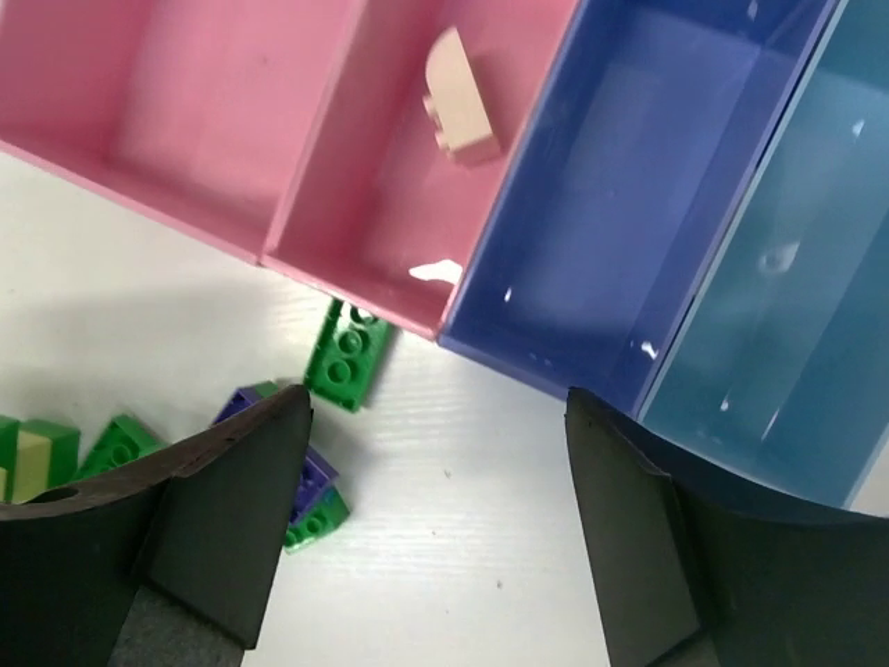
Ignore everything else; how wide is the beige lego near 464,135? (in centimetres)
2 cm
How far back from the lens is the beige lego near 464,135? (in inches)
9 in
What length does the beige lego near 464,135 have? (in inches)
2 in
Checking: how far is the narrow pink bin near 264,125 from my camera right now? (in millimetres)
276 mm
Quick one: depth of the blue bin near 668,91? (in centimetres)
24 cm
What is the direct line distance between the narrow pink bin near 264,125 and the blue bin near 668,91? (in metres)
0.20 m
